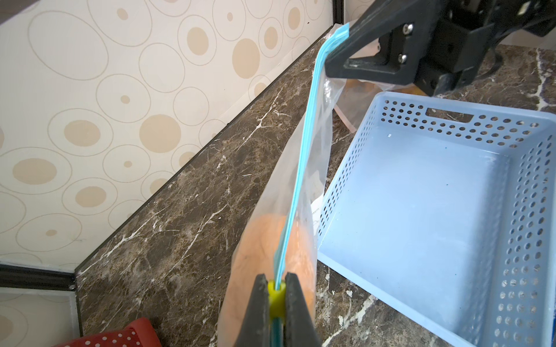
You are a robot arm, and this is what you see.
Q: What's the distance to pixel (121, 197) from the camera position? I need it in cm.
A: 54.6
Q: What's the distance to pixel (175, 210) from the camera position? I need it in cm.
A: 51.5
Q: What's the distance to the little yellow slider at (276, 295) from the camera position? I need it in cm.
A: 8.1
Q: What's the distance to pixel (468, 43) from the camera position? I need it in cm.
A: 13.1
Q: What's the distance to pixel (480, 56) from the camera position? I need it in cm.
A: 13.8
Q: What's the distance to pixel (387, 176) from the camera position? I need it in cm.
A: 39.1
